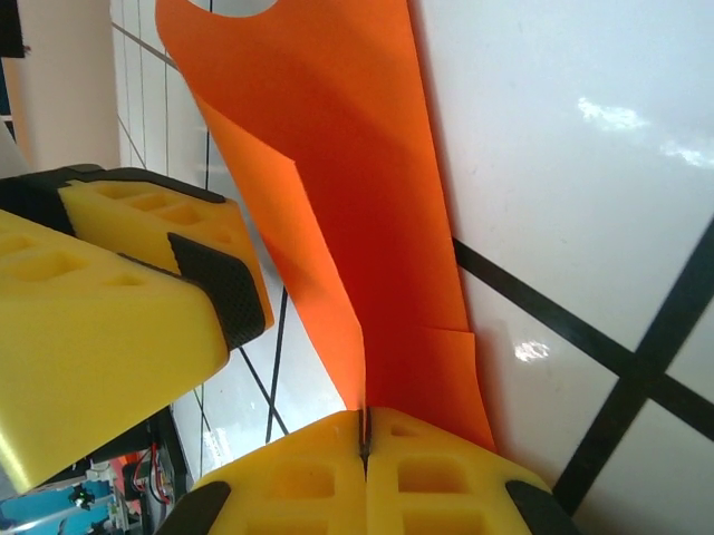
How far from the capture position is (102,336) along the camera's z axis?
0.067m

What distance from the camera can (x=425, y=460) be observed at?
0.070 meters

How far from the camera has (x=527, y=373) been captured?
0.069 metres

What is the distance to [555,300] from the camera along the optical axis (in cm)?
6.4

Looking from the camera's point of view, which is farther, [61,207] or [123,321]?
[61,207]

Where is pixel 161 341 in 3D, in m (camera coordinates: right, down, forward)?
(-0.031, 0.011, 0.071)

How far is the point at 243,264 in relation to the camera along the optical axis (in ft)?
0.286

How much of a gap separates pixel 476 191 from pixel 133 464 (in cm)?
49.4

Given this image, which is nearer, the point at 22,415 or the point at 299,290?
the point at 22,415

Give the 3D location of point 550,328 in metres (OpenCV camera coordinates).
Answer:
(0.029, 0.008, 0.065)

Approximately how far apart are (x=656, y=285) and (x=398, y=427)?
0.048 m

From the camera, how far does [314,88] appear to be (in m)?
0.093

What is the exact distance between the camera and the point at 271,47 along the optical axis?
0.100m

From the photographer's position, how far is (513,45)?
64mm

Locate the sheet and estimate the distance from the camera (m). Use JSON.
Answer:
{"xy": [335, 167], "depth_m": 0.089}

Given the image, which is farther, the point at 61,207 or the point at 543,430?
the point at 61,207

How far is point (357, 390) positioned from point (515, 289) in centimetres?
4.4

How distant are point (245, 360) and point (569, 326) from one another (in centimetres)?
15.7
